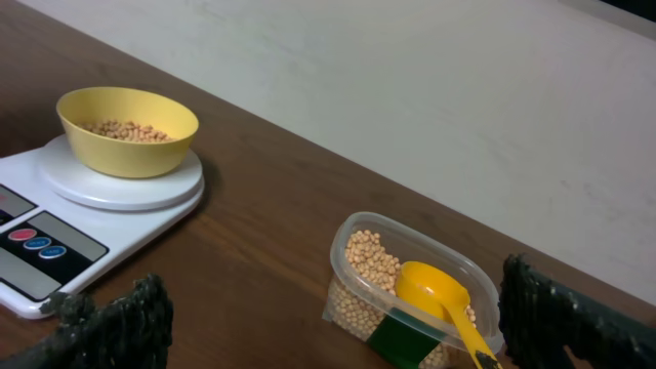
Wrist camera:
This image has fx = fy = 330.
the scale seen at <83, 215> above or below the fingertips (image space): above
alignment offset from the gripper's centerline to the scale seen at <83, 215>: 8.0 inches left / 2.7 inches down
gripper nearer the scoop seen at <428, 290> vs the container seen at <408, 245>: the scoop
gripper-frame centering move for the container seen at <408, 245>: 3.4 inches right / 5.4 inches down
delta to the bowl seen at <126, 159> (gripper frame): 6.9 inches left / 1.2 inches down / 7.8 inches forward
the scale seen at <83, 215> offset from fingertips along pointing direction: 6.5 inches
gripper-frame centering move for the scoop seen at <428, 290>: 3.5 inches right / 5.2 inches down
